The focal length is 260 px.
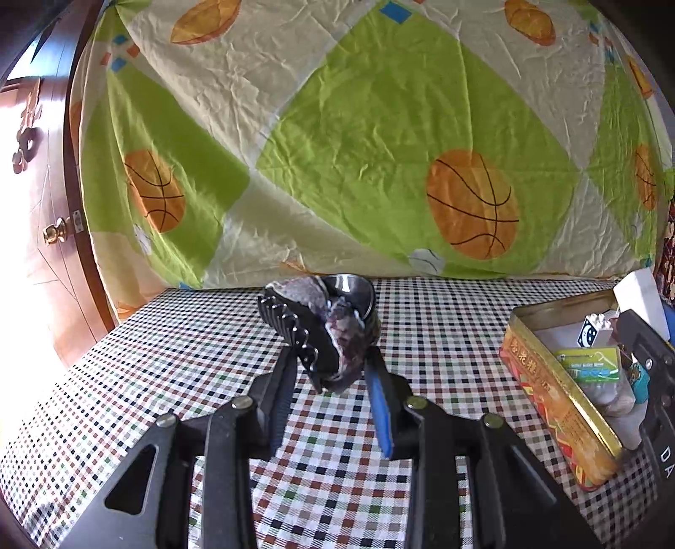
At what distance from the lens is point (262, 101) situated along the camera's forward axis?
0.920ft

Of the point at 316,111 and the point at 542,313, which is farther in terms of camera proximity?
the point at 316,111

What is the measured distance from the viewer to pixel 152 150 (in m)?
0.32

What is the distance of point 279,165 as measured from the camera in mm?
330

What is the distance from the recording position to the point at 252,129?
0.30 meters

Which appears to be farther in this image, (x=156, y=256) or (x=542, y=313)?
(x=156, y=256)

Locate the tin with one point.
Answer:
(548, 380)

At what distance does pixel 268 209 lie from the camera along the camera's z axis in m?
0.38

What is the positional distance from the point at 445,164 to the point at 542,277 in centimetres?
27.5

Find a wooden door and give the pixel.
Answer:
(47, 211)

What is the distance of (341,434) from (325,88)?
389 mm

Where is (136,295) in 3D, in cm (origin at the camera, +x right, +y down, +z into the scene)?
(-45.2, 1.5, 48.2)

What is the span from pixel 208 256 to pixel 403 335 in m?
0.33

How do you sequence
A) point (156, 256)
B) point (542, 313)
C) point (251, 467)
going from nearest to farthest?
point (251, 467)
point (542, 313)
point (156, 256)

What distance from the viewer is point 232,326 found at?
13.19 inches

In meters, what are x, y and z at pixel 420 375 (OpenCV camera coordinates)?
(0.087, 0.083, 0.226)

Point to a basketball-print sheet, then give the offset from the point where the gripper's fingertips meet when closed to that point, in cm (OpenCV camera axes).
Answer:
(338,127), offset (1.1, -24.7, 16.1)

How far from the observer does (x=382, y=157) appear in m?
0.30

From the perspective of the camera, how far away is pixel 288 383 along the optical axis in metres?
0.09

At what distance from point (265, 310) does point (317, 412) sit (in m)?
0.11
